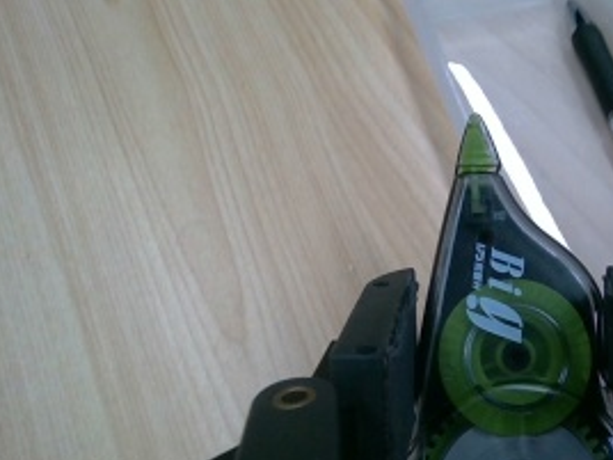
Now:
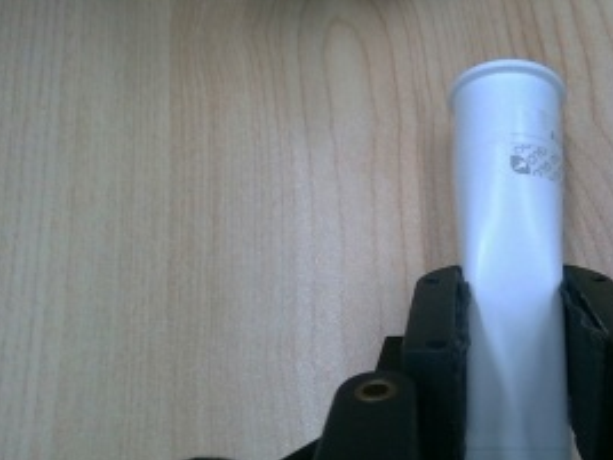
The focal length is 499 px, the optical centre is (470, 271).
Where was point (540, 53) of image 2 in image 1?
out of view
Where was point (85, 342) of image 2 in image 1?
out of view
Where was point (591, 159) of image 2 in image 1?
out of view
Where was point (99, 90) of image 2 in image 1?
out of view
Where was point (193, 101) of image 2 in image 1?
out of view
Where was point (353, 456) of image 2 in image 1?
on the gripper
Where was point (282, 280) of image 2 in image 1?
out of view
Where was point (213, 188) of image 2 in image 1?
out of view
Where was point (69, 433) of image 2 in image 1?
out of view
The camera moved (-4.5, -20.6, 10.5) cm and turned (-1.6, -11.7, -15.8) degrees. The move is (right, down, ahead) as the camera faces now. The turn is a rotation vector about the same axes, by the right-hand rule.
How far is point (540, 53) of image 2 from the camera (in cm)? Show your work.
In image 1: out of view, so can't triangulate
Depth by eye: about 13.4 cm
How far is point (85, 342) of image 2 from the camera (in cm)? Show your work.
In image 1: out of view, so can't triangulate
Depth by eye: about 11.1 cm
